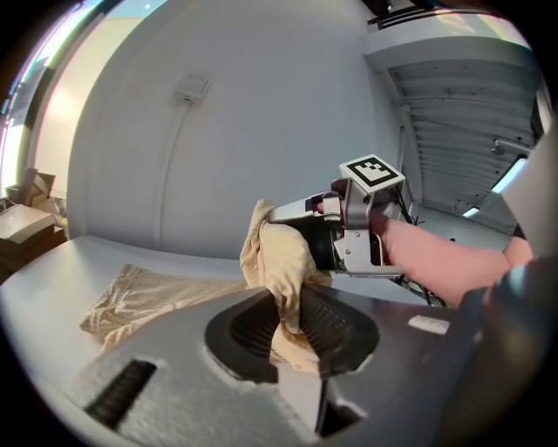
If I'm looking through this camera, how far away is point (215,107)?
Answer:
Roughly 31.6 cm from the viewpoint.
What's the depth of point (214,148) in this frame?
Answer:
36.0 cm or so.
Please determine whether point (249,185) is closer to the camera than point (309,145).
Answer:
Yes.
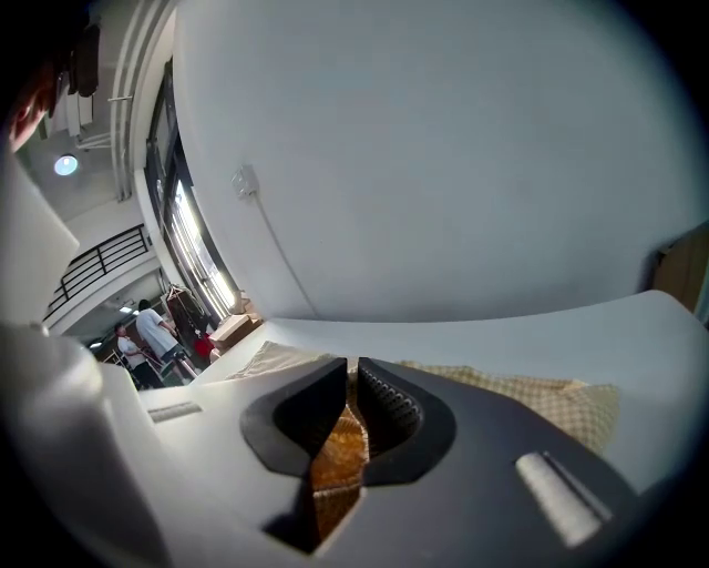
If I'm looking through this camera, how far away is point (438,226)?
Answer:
Roughly 29.2 cm from the viewpoint.
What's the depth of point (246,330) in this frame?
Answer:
70.7 cm or so.
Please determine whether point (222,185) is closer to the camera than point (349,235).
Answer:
No.
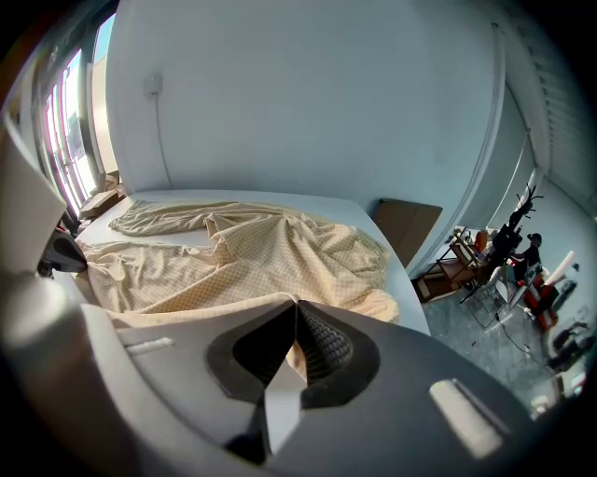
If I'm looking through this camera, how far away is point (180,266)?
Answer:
Roughly 21.1 cm from the viewpoint.
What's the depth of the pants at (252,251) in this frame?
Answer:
25.0 cm or so.
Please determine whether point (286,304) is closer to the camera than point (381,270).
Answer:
Yes.
